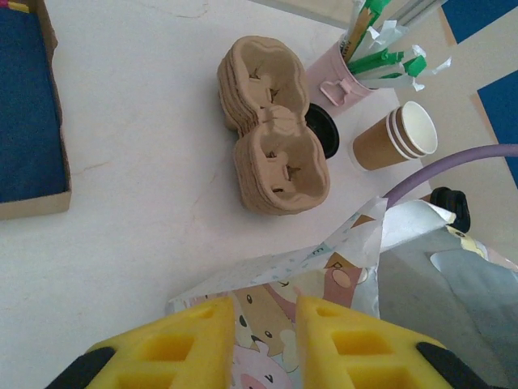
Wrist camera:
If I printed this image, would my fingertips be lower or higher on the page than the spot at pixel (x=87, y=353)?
higher
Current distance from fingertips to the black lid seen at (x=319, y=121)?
16.9 in
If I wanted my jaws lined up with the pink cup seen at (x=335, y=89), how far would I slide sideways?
4.1 in to the right
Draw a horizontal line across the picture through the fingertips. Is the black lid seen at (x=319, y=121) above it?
yes
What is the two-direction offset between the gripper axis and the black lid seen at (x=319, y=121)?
3.4 in to the right; 1.5 in down
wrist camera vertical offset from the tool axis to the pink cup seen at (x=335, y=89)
0.4 in up
